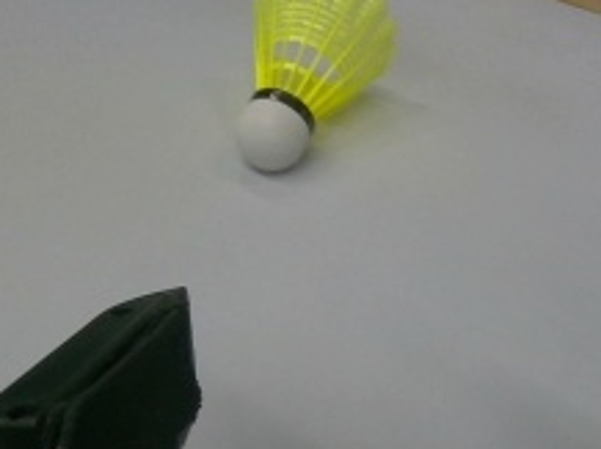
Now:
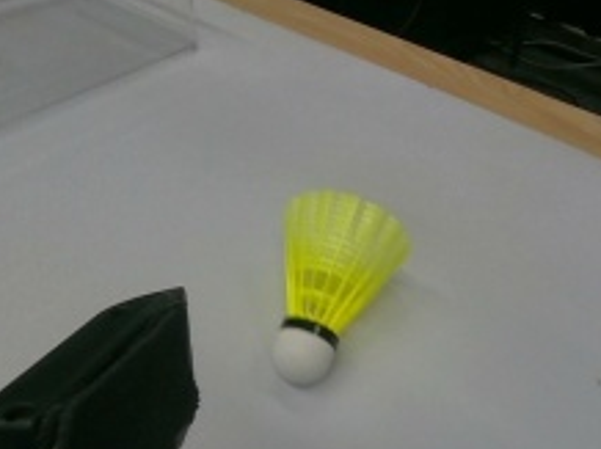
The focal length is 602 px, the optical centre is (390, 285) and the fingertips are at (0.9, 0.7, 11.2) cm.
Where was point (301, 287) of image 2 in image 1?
[272, 61]
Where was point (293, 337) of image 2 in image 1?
[263, 107]
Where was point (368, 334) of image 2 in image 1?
[344, 135]
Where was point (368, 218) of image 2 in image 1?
out of view
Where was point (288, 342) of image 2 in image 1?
[256, 113]
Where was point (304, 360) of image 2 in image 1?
[274, 135]
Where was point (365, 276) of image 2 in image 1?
[344, 53]
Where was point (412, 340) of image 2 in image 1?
[397, 141]
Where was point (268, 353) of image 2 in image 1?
[235, 139]
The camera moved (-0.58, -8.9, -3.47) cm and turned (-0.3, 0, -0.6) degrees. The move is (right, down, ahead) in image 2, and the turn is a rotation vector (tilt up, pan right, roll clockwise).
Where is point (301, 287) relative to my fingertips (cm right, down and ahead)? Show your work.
Match in image 1: (272, 61)
Lens distortion: small
Corrected for the turn = (272, 61) rotated by (0.3, 0, 0.6) degrees = (274, 56)
Parallax in y = 56 - 287 = -231 px
Pixels from centre = 56 - 285 = -229 px
Depth = (focal length × move down - pixels from centre × move ahead) / parallax = (602 × (-8.9) - (-229) × (-3.47)) / (-231) = (-5357.8 - 794.63) / (-231) = -6152.43 / (-231) = 26.6 cm
Right of the camera = (x - centre x) × depth / focal length = (301 - 390) × 26.6 / 602 = -3.9 cm
Down from the camera = (y - centre y) × depth / focal length = (287 - 285) × 26.6 / 602 = 0.1 cm
From the fingertips = (right, down, depth) - fingertips = (-3.9, 0.1, 26.6) - (0.9, 0.7, 11.2) = (-4.8, -0.6, 15.4) cm
Between the fingers? no
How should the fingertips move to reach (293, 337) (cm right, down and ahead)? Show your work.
Match in image 1: (263, 107)
Lens distortion: small
Corrected for the turn = (263, 107) rotated by (0.3, 0, 0.6) degrees = (265, 102)
Parallax in y = 102 - 337 = -235 px
Pixels from centre = 102 - 285 = -183 px
Depth = (focal length × move down - pixels from centre × move ahead) / parallax = (602 × (-8.9) - (-183) × (-3.47)) / (-235) = (-5357.8 - 635.01) / (-235) = -5992.81 / (-235) = 25.5 cm
Right of the camera = (x - centre x) × depth / focal length = (293 - 390) × 25.5 / 602 = -4.1 cm
Down from the camera = (y - centre y) × depth / focal length = (337 - 285) × 25.5 / 602 = 2.2 cm
From the fingertips = (right, down, depth) - fingertips = (-4.1, 2.2, 25.5) - (0.9, 0.7, 11.2) = (-5.0, 1.5, 14.3) cm
Between the fingers? no
